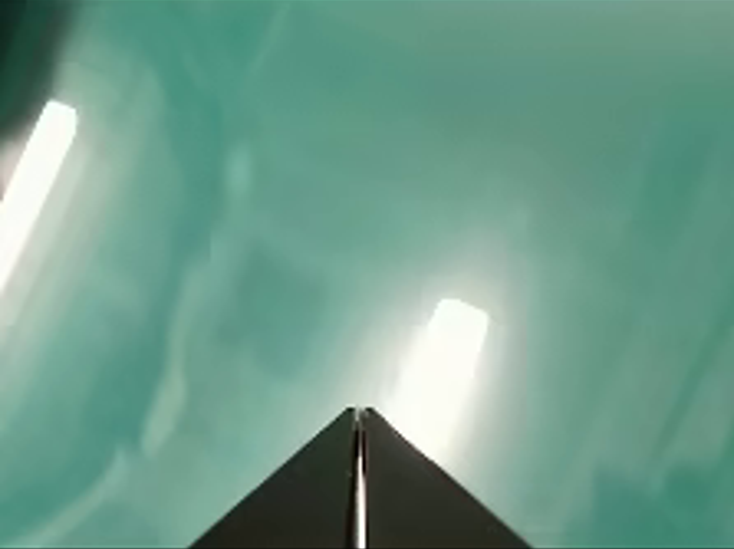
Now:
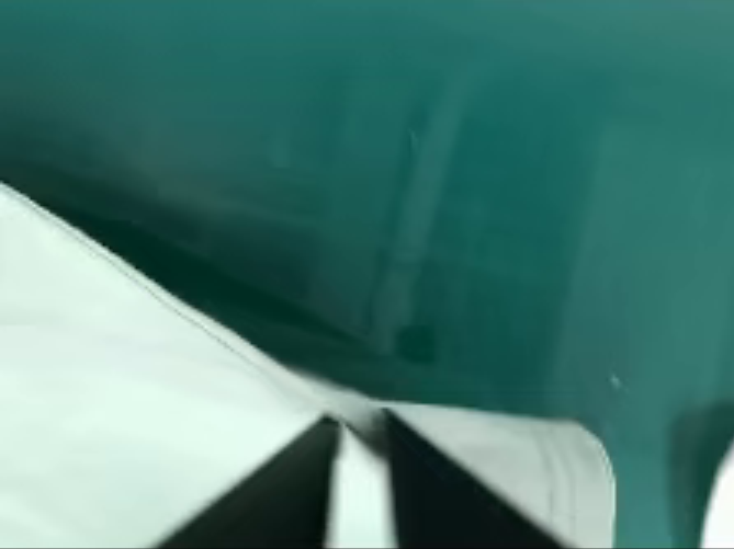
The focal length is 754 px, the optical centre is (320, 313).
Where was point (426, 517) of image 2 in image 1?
on the gripper
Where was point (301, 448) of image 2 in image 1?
on the gripper
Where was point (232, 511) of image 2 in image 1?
on the gripper
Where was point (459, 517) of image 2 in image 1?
on the gripper
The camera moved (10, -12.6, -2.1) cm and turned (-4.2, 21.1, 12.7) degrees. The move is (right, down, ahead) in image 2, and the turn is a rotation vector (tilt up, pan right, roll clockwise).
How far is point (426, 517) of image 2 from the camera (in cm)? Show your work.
In image 1: it moves with the camera, so can't triangulate
Estimated depth ≈ 11.9 cm
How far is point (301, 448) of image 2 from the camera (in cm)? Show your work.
In image 1: it moves with the camera, so can't triangulate
Estimated depth ≈ 14.2 cm
